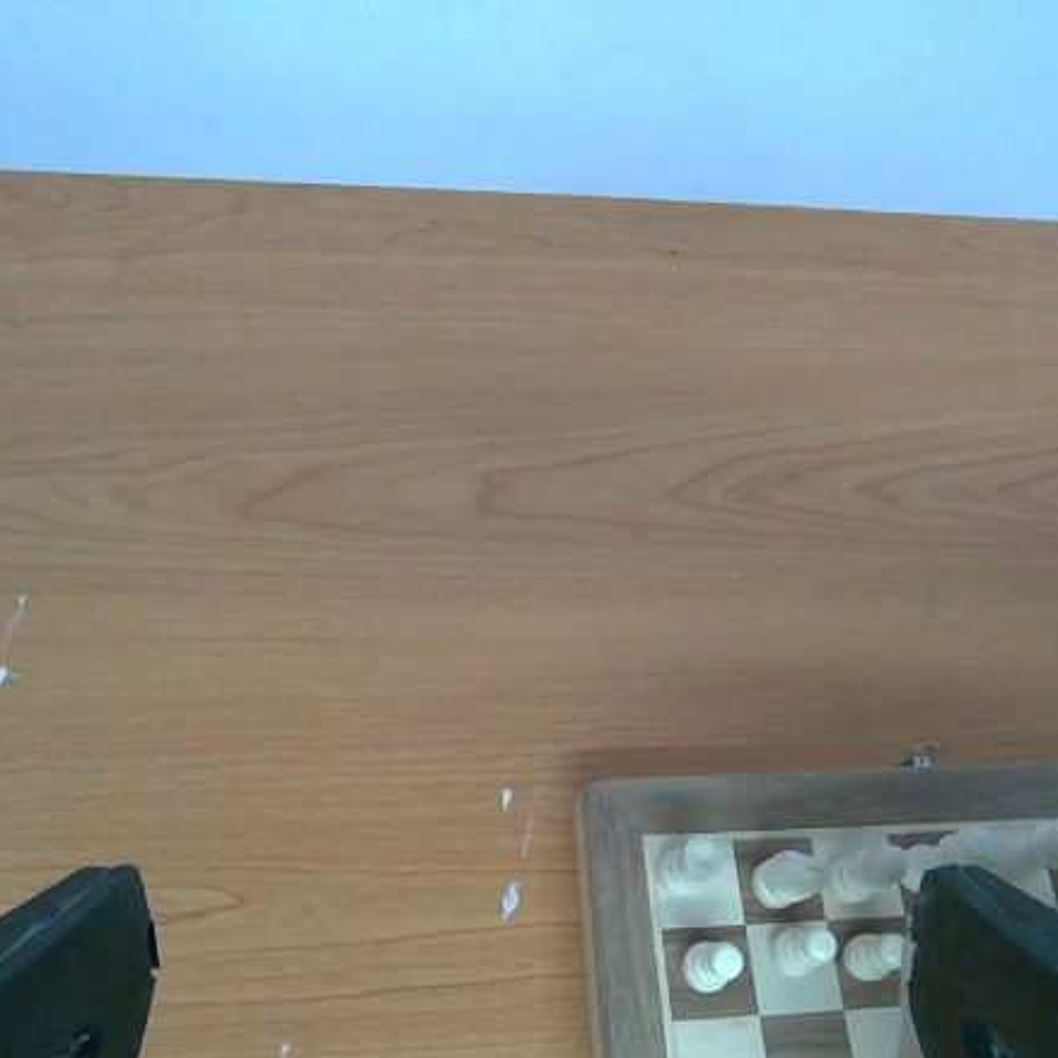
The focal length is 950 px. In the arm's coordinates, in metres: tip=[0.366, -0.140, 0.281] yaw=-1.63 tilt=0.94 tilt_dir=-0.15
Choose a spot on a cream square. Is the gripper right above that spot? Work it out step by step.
Cream square: pixel (718, 1051)
Where the gripper would land: (431, 1047)
Error right in the picture ≈ 0.095 m
Error up in the picture ≈ -0.001 m
Picture right, in the arm's axes = (cos(yaw), sin(yaw)) = (cos(-1.63), sin(-1.63)) = (-0.059, -0.998)
Picture up, in the arm's axes = (-sin(yaw), cos(yaw)) = (0.998, -0.059)
Move = error right × picture right + error up × picture up = 0.095 × (-0.059, -0.998) + (-0.001) × (0.998, -0.059) = (-0.007, -0.095) m
Target = tip + move = (0.366, -0.140) + (-0.007, -0.095) = (0.359, -0.235) m
Distance to move = √((-0.007)² + (-0.095)²) = 0.095 m
Lined up (within 0.02 m)? 0.095 ≥ 0.02, so no
